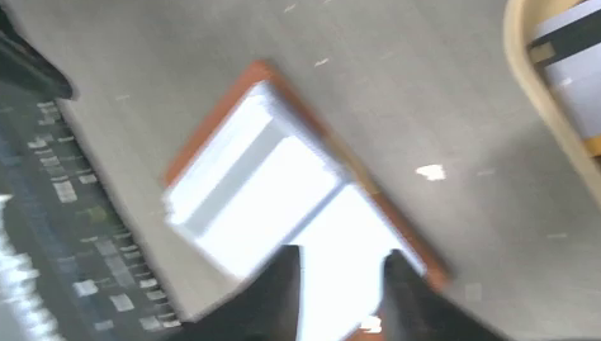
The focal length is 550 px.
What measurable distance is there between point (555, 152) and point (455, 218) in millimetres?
58

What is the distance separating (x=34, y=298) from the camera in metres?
0.424

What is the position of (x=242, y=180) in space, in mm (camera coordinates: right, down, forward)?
(-31, 6, 306)

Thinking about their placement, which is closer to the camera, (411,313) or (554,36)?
(411,313)

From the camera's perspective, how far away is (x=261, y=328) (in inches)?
3.49

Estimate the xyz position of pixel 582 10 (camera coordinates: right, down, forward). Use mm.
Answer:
(118, -67, 221)

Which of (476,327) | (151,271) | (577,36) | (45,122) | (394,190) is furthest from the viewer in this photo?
(45,122)

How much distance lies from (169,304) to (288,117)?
16.1 centimetres

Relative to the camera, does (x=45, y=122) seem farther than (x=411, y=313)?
Yes

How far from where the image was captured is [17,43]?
0.740 ft

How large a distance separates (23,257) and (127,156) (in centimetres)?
13.1

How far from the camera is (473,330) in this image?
86mm

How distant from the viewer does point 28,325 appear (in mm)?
431

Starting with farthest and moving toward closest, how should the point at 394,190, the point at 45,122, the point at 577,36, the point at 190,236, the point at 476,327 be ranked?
the point at 45,122, the point at 190,236, the point at 394,190, the point at 577,36, the point at 476,327

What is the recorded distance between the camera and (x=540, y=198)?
252mm

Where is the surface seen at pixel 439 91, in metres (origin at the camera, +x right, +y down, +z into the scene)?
(0.070, -0.039, 0.270)

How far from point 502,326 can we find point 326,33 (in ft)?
0.583

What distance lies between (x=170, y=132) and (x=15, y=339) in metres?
0.227

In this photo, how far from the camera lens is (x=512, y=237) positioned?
26.0cm

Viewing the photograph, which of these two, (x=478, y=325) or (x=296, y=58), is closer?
(x=478, y=325)

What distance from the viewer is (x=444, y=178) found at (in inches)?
10.75

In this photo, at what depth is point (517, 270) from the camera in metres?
0.261

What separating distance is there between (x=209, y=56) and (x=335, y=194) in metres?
0.116
